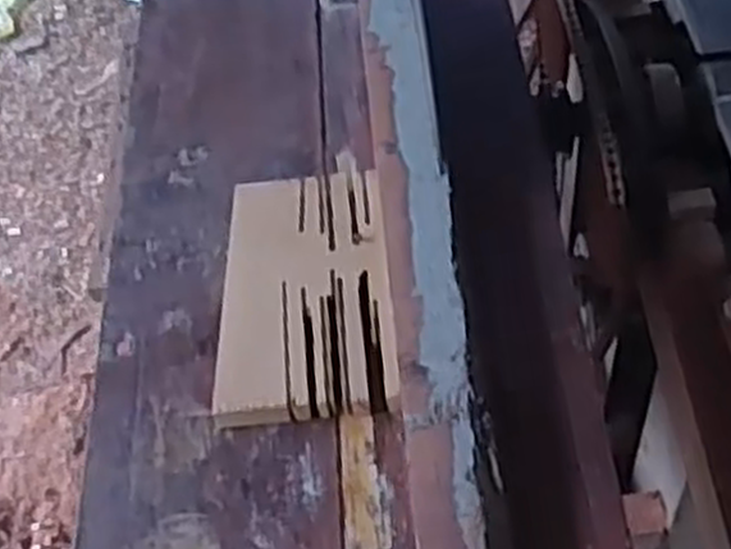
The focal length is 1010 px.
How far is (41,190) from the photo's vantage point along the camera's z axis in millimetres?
2025

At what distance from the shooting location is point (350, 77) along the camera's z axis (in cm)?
97.0

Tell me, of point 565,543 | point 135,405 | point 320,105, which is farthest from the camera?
point 320,105

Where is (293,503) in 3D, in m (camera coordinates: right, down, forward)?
(-0.049, 0.160, 0.714)

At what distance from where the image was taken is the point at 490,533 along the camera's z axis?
2.138 feet

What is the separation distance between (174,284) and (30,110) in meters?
1.505

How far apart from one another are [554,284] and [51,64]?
178.6 cm

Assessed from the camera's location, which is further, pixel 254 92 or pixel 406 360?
pixel 254 92

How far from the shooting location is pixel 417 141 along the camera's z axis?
0.857m

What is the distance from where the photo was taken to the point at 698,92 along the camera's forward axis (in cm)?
97.9

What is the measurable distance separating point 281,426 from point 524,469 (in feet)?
0.587

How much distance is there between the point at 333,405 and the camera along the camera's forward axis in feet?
2.453

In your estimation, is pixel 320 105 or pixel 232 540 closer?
pixel 232 540

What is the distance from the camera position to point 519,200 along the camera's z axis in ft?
2.698

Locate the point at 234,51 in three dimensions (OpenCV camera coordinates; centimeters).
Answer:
(-12.8, -22.0, 100.1)

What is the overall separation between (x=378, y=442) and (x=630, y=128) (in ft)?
1.317

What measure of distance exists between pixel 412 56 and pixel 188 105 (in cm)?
21.7

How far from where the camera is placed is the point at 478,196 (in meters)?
0.824

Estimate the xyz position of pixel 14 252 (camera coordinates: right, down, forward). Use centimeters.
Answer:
(-65.6, -4.2, 194.2)

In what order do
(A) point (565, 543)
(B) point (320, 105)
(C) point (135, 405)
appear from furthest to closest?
(B) point (320, 105) > (C) point (135, 405) > (A) point (565, 543)

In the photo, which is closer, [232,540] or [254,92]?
[232,540]

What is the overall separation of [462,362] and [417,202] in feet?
0.514

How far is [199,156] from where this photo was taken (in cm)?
92.4
